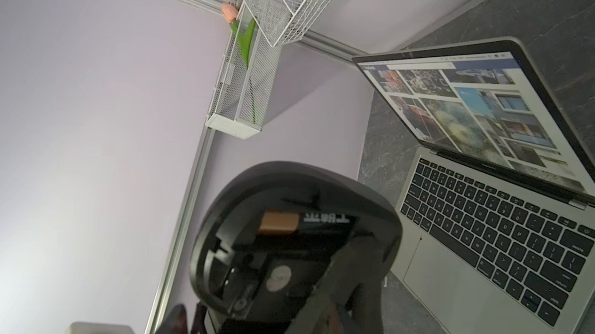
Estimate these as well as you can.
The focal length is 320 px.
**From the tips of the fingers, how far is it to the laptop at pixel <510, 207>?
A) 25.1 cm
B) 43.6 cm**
B

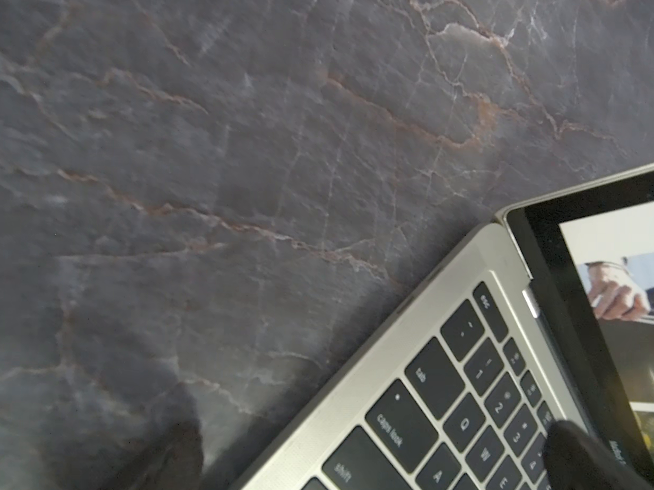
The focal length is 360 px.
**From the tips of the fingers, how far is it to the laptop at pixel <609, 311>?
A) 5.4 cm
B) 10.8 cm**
B

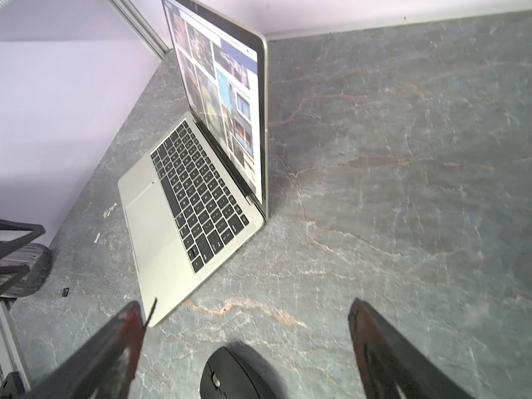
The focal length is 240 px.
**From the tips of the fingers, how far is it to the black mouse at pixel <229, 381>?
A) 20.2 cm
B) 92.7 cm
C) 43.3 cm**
A

